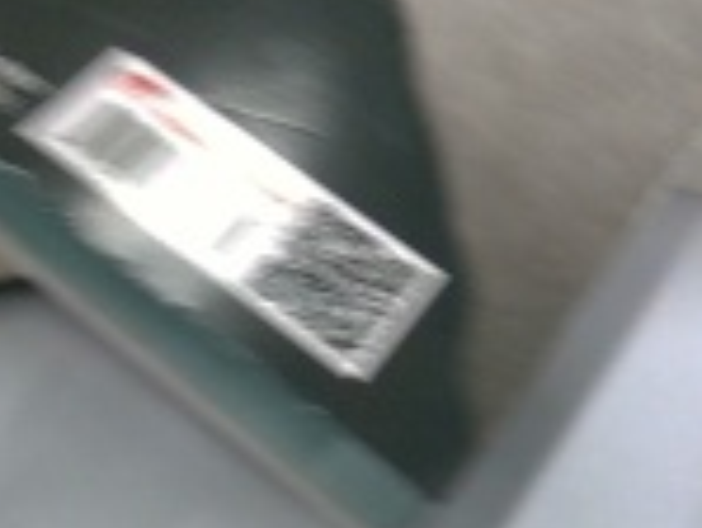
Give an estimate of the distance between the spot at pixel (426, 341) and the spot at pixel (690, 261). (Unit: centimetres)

6 centimetres

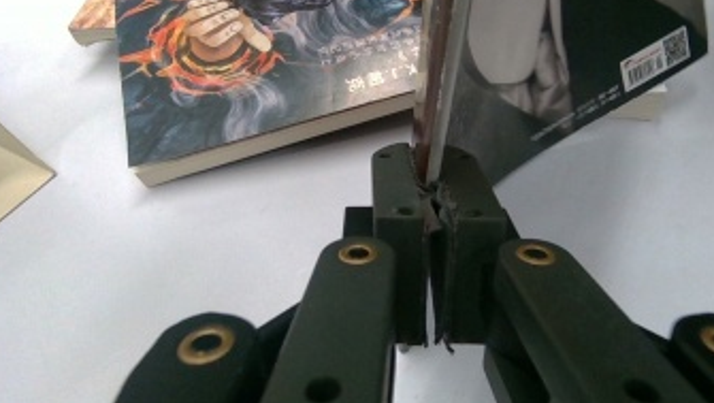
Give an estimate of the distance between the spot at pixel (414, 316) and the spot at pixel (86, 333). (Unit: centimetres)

13 centimetres

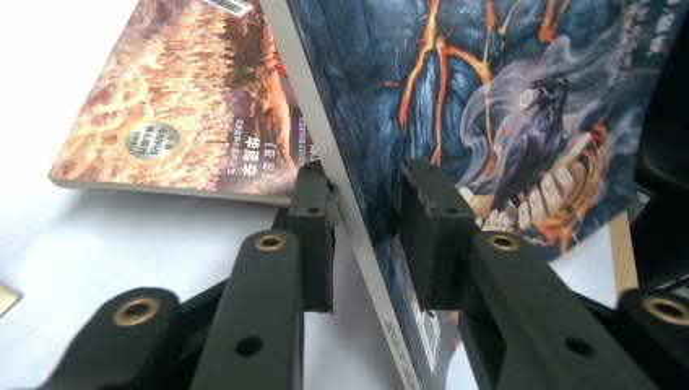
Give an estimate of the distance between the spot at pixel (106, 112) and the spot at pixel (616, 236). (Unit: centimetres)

34 centimetres

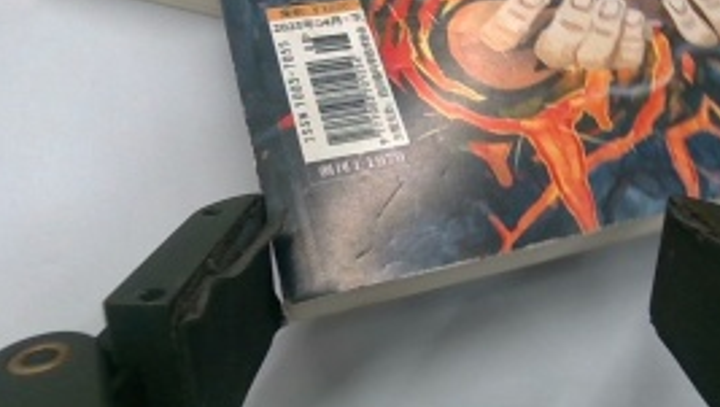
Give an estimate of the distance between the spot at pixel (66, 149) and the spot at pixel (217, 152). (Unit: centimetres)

3 centimetres

